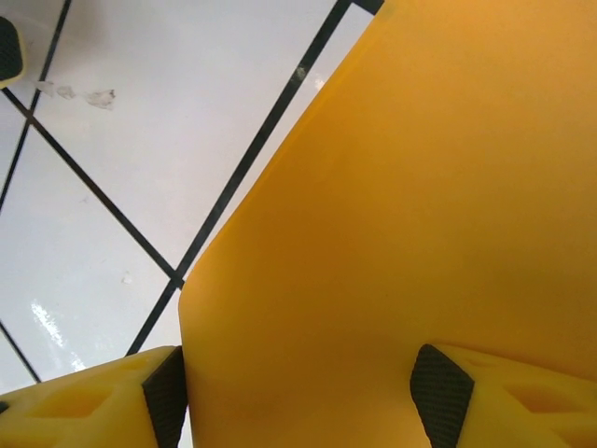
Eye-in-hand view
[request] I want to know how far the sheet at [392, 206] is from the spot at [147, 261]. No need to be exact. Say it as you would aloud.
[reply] nine centimetres
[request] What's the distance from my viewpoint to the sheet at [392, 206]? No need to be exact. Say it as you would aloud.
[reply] nine centimetres
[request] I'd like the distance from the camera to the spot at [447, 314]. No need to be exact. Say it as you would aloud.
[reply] nine centimetres
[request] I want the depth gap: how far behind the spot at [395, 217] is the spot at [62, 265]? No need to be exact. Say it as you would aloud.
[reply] six centimetres
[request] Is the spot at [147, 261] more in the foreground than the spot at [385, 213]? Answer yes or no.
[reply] no
